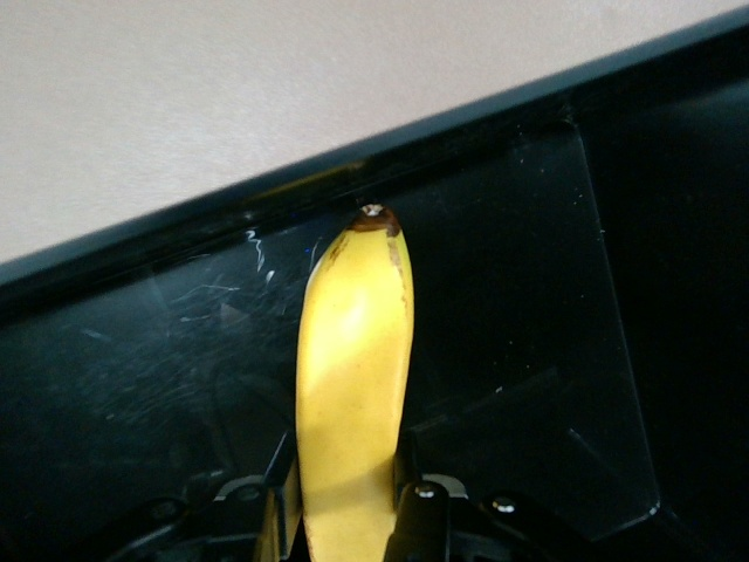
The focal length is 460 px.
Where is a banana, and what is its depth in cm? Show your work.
Location: (354, 385)
Edges: (296, 378), (405, 388)
Size in pixels = √((405 − 296)² + (388 − 378)²) = 109 px
Real size ≈ 3.2 cm
Depth = focal length × real size ÷ size in pixels = 460 × 3.2 ÷ 109 = 13.5 cm
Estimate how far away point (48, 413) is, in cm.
19.3
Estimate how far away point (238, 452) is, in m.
0.21
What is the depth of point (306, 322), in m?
0.13
